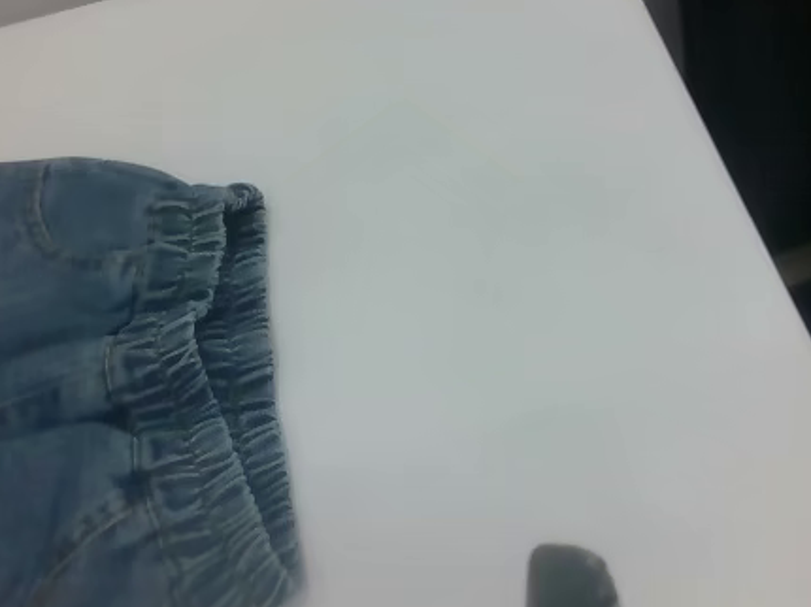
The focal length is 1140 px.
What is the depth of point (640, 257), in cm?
51.0
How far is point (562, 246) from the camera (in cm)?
52.1
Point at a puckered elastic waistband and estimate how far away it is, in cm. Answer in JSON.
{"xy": [191, 362], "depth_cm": 51.7}
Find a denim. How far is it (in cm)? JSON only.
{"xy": [46, 487], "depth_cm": 49.2}
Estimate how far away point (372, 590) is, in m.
0.444
